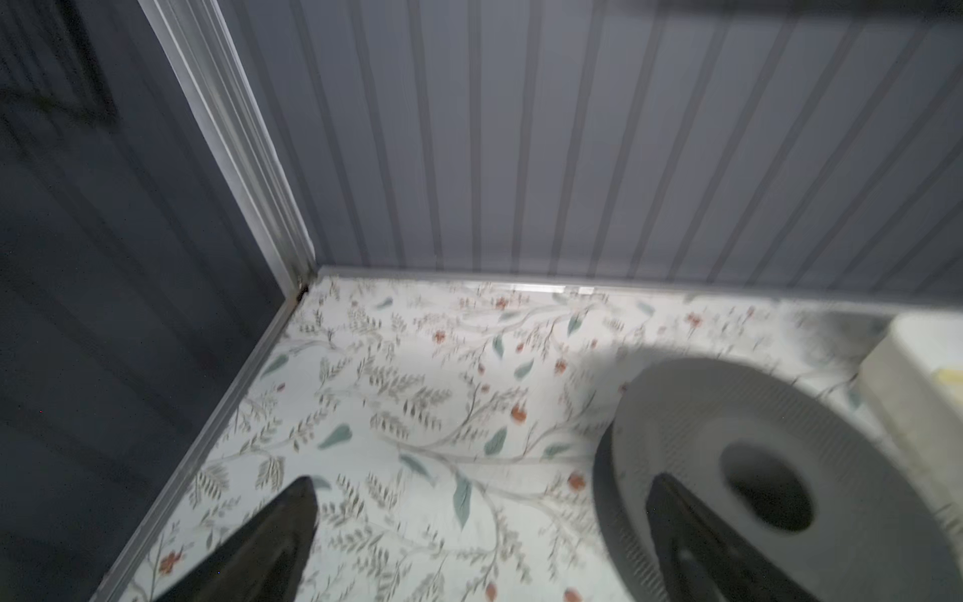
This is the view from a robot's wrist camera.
> Left of the end effector or right of it, where's the grey perforated spool located at (870, 548)?
Right.
> wrist camera vertical offset from the gripper axis to the grey perforated spool located at (870, 548)
Give it in centimetres. Roughly is fine. Don't use digits.
Down: thirteen centimetres.
> Give me the range from the camera to the grey perforated spool located at (870, 548). Give it in centimetres. Roughly is fine. Don't use digits.
Twenty-one centimetres.
